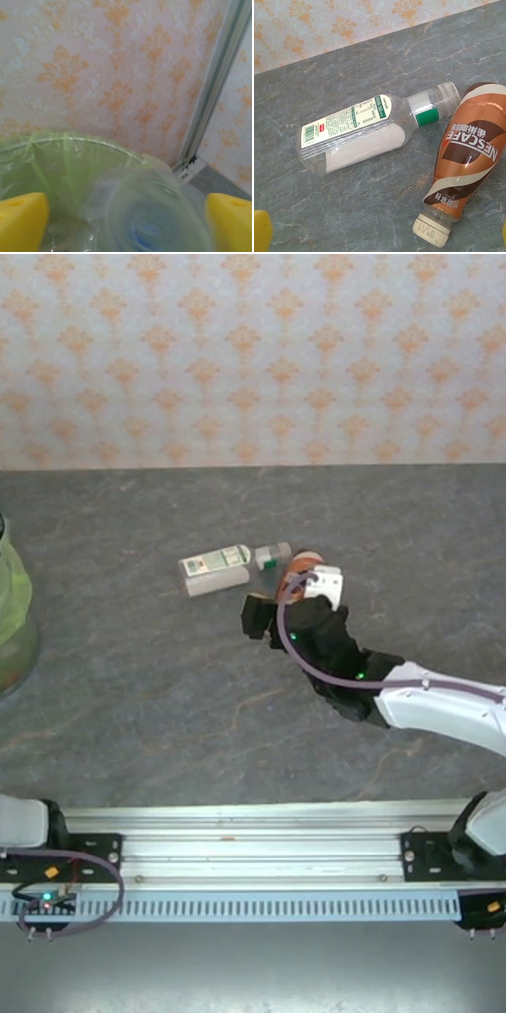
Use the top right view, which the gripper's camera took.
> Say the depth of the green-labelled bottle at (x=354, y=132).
About 268 millimeters from the camera.
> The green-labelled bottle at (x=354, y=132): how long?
201 millimeters, roughly.
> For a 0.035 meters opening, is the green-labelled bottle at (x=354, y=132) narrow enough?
no
